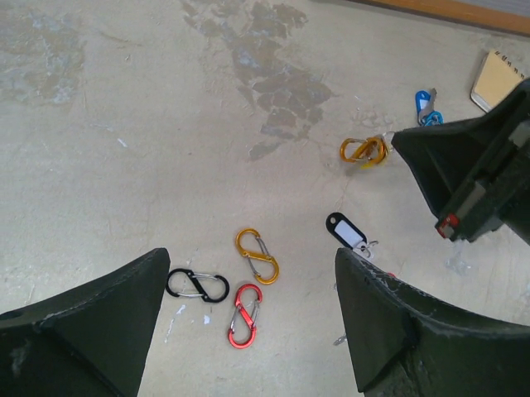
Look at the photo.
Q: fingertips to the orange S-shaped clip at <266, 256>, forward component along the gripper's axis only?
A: ~7.0 cm
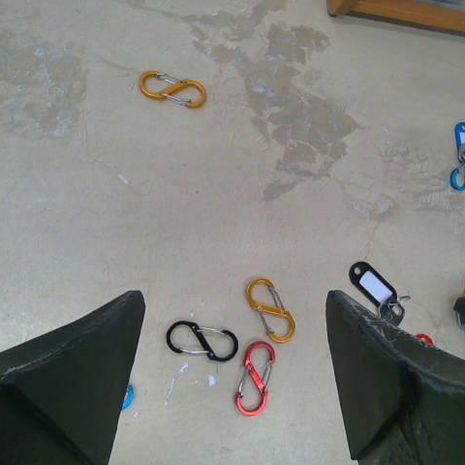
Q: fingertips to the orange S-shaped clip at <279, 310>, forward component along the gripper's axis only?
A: ~6.7 cm
